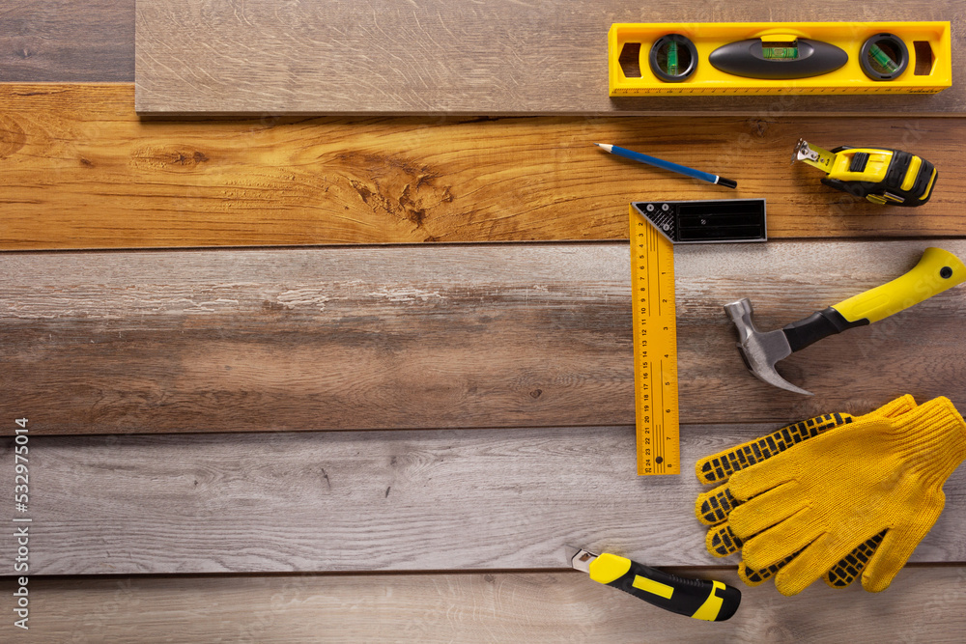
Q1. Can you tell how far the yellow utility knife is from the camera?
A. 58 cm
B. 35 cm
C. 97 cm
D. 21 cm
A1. A

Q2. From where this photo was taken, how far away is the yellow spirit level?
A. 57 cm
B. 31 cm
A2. A

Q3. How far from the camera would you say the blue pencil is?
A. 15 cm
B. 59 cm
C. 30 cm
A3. B

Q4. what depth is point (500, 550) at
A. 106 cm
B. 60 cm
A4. B

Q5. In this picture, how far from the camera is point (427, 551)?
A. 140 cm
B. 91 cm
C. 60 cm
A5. C

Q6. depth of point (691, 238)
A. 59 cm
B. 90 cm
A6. A

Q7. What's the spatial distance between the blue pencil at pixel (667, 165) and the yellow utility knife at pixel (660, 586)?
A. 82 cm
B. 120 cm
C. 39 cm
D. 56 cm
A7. C

